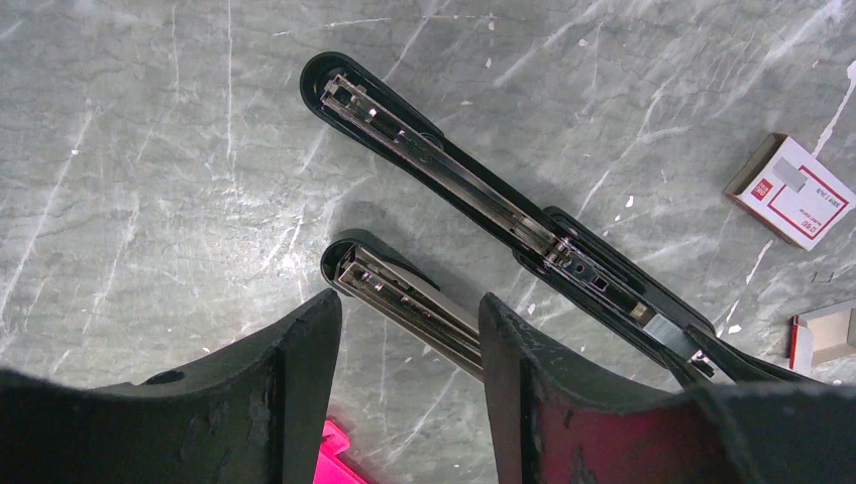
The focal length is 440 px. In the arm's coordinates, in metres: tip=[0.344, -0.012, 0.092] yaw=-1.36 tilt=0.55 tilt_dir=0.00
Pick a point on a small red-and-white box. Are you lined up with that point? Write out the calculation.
Small red-and-white box: at (782, 187)
Going straight down, the gripper lands at: (395, 221)
Error right in the picture ~ 0.212 m
Error up in the picture ~ 0.017 m
Picture right, in the arm's axes = (cos(yaw), sin(yaw)) = (cos(-1.36), sin(-1.36)) = (0.209, -0.978)
Picture up, in the arm's axes = (-sin(yaw), cos(yaw)) = (0.978, 0.209)
Move = error right * picture right + error up * picture up = 0.212 * (0.209, -0.978) + 0.017 * (0.978, 0.209) = (0.061, -0.204) m
New position = tip + move = (0.344, -0.012) + (0.061, -0.204) = (0.405, -0.216) m
Length of the move = sqrt(0.061**2 + (-0.204)**2) = 0.213 m
Lined up (within 0.02 m)? 0.213 >= 0.02, so no
